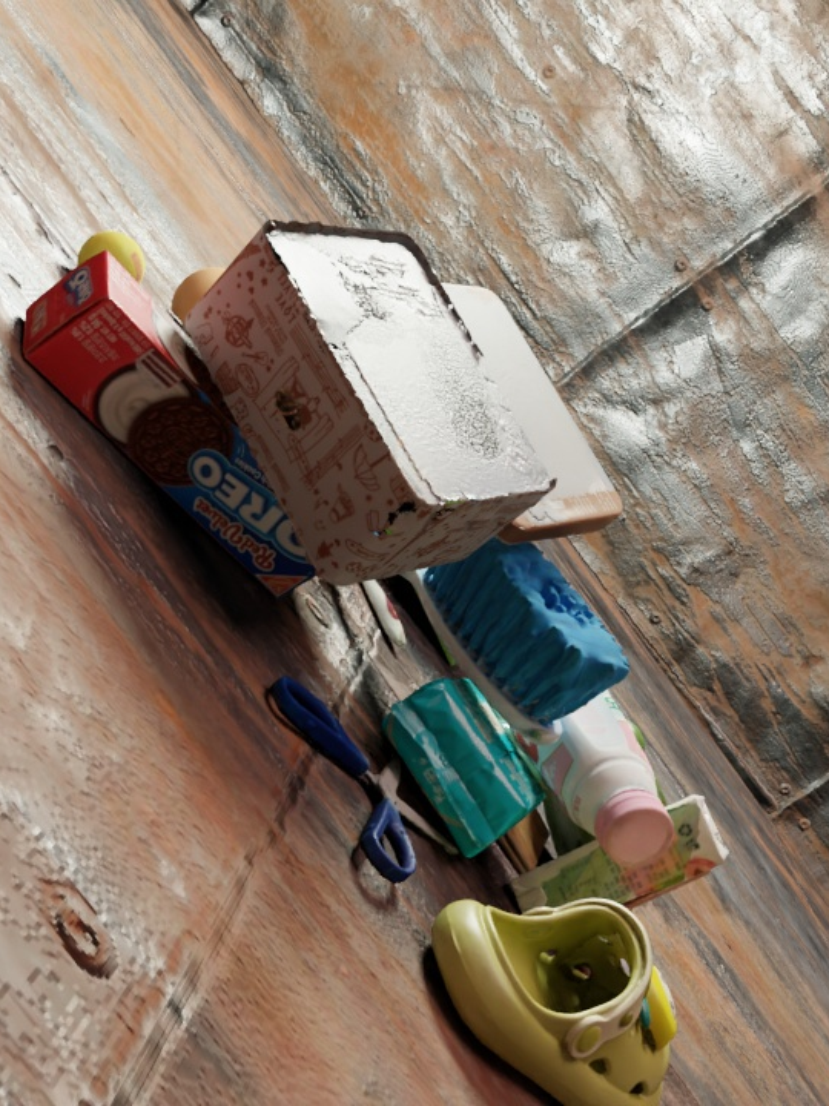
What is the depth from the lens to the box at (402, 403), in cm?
79.2
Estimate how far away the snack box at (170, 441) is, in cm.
75.2
